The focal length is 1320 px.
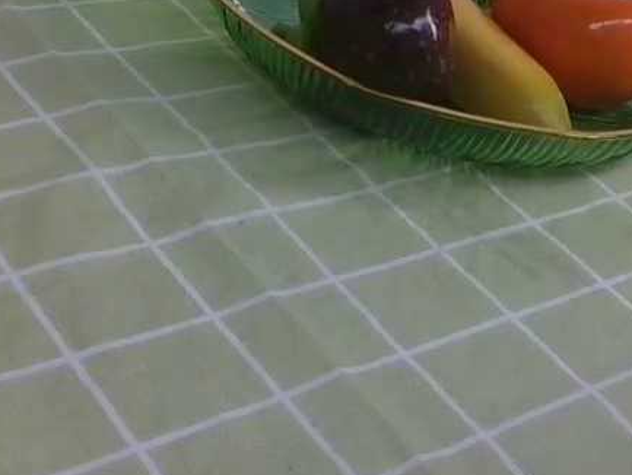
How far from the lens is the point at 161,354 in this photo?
407 mm

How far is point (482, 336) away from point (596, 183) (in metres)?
0.118

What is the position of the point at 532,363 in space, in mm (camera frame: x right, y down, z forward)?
(71, 41, 431)

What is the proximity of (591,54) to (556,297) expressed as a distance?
11.0 centimetres

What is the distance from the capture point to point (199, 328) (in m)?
0.420

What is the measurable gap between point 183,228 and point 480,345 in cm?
10.8

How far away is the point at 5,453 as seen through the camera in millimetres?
362

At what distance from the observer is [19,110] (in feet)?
1.595

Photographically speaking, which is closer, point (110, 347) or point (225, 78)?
point (110, 347)

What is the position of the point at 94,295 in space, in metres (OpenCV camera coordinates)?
(-0.069, 0.018, 0.422)

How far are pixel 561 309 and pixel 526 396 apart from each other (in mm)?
50

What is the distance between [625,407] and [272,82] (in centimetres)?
19.5

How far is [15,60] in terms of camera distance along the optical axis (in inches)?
20.08

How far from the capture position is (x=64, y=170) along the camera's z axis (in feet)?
1.528

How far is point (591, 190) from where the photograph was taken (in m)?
0.519

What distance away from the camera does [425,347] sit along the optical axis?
42.8 cm

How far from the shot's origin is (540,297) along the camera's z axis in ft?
1.504

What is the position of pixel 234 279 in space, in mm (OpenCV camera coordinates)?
(-27, 14, 440)

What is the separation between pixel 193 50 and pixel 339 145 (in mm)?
80
